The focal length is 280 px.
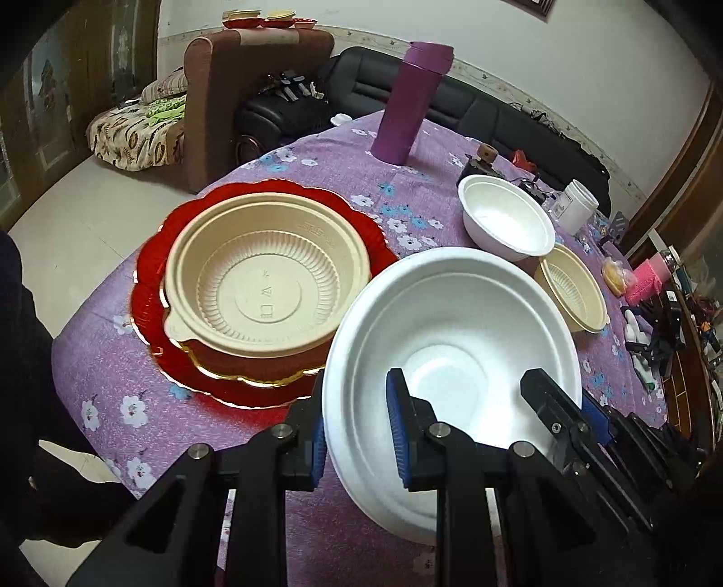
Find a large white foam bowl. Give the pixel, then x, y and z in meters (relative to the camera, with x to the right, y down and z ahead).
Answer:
(451, 343), at (0.051, 0.022, 0.148)

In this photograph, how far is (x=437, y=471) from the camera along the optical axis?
6.6cm

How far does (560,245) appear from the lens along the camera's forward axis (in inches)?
13.04

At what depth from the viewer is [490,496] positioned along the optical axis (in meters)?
0.097

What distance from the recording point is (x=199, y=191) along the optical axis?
1.260 metres

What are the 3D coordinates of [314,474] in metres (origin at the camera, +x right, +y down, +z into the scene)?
(-0.013, 0.048, 0.067)

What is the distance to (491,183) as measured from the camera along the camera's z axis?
355mm

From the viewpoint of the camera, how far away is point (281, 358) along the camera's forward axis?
0.161m

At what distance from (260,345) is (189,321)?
4.8 centimetres

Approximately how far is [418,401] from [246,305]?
163 millimetres

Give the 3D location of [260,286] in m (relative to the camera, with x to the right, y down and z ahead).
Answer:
(-0.083, -0.015, 0.221)

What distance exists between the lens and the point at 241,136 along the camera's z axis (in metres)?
1.111

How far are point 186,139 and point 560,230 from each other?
1556 millimetres

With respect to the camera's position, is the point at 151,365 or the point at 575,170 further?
the point at 575,170

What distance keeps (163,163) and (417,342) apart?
1.682 meters

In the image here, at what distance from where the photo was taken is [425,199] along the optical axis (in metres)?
0.372

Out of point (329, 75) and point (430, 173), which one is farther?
point (329, 75)

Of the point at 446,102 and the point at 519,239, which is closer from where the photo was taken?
the point at 519,239
